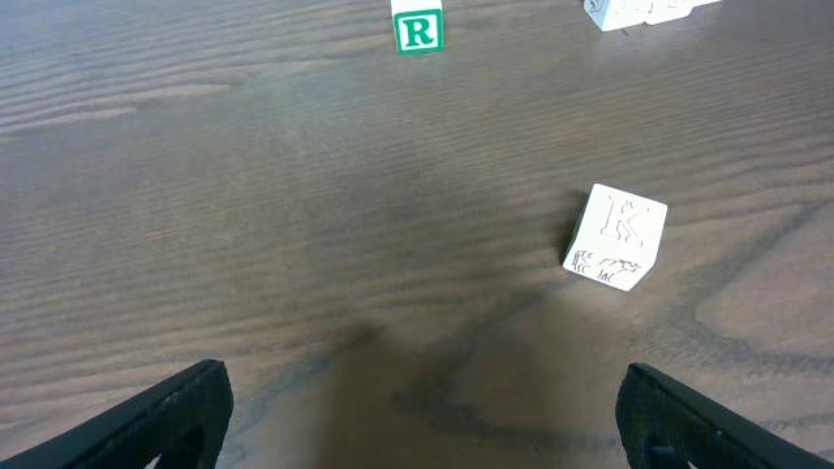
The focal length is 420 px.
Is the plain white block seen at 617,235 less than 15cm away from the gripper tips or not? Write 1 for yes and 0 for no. 1
